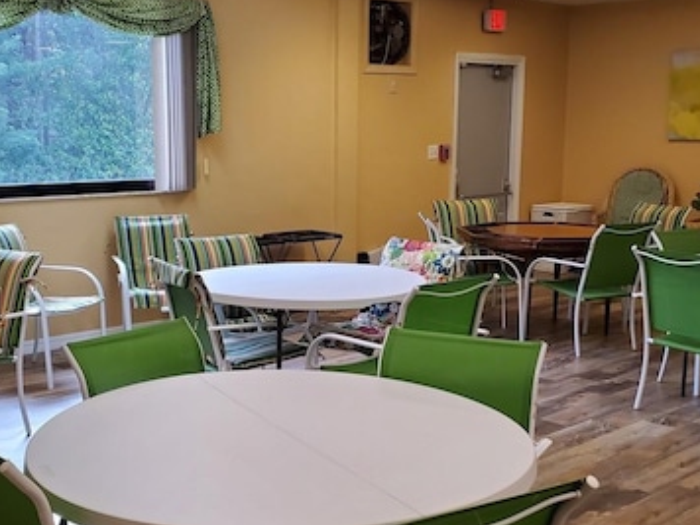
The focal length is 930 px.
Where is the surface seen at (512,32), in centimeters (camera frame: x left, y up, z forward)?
(-146, 208, 863)

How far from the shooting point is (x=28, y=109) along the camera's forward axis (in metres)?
5.64

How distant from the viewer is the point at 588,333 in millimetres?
6510

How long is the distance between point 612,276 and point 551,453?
196 cm

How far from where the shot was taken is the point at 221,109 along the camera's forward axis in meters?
6.36

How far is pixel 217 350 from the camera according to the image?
11.8 ft

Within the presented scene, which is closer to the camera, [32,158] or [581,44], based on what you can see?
[32,158]

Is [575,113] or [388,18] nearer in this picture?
[388,18]

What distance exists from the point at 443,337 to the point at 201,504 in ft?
3.43

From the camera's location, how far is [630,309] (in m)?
6.14

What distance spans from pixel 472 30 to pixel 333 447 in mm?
6790

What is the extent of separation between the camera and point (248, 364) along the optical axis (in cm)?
387

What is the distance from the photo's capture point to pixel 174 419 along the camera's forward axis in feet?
6.78

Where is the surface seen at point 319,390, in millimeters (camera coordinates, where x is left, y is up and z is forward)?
(77, -319, 2315)

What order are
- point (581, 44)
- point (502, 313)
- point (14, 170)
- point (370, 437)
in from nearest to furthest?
point (370, 437) → point (14, 170) → point (502, 313) → point (581, 44)

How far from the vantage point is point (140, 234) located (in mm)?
5857

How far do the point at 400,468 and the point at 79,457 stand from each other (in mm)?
634

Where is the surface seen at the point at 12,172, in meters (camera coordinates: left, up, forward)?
(2.04, 0.55, 5.58)

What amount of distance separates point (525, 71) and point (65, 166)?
15.4 ft

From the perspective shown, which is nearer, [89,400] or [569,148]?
[89,400]

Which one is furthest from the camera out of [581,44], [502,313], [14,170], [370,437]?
[581,44]

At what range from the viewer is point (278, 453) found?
1.86 m

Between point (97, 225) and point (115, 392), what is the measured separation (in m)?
3.81
